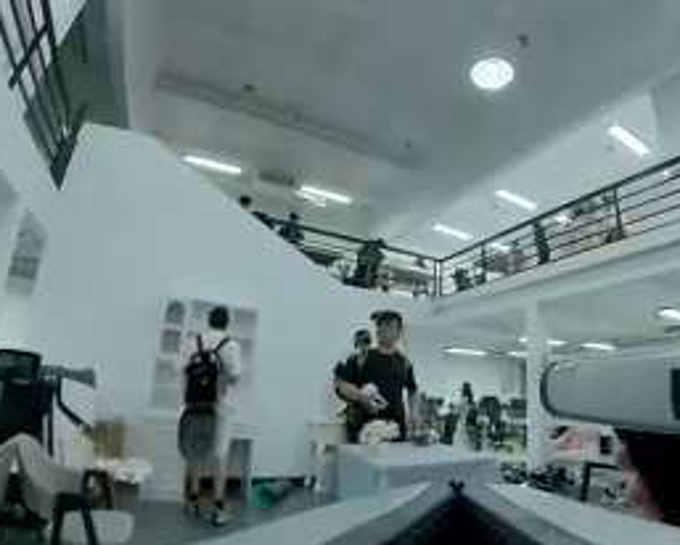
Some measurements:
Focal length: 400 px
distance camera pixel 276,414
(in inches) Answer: Its depth is about 180.3 inches.
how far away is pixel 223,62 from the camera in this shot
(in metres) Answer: Somewhere near 6.729 metres.
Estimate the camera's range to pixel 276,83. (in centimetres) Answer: 716.1 centimetres, roughly.
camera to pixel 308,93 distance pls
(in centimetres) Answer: 734.6 centimetres or so.
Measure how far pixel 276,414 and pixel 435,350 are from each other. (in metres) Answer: Approximately 5.003 metres.
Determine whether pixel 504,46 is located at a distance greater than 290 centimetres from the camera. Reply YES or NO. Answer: YES.
